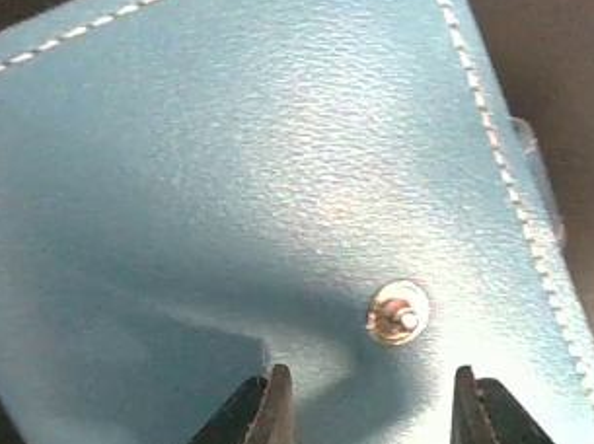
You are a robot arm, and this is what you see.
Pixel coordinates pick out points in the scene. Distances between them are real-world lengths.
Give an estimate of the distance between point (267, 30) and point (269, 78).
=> 6 millimetres
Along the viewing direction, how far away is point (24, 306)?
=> 92 millimetres
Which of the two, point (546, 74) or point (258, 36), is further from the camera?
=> Point (546, 74)
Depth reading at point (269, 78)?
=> 95 millimetres
